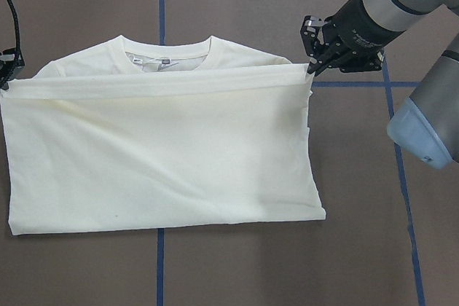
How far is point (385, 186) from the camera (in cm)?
83.4
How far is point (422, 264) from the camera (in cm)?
79.1
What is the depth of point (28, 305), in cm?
76.4
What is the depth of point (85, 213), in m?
0.799
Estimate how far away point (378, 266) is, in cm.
79.1
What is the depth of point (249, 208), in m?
0.801
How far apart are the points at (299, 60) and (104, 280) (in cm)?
50.9
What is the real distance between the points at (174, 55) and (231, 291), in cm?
41.6
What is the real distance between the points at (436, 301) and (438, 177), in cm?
20.2
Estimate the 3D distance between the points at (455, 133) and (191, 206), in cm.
39.2
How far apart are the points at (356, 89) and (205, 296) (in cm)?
44.6
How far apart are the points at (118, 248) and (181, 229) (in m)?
0.103
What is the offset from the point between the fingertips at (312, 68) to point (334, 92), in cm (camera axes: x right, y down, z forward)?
6.9, 2.4, 11.1
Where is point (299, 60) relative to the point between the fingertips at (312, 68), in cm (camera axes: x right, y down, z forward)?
1.3, -3.5, 13.5
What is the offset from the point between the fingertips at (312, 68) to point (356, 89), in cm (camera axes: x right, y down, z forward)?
10.8, 1.9, 11.4
